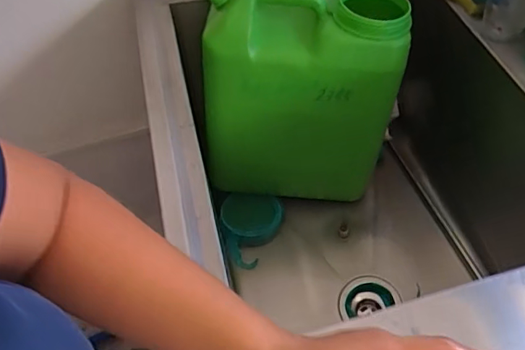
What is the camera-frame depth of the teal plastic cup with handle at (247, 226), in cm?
99.1
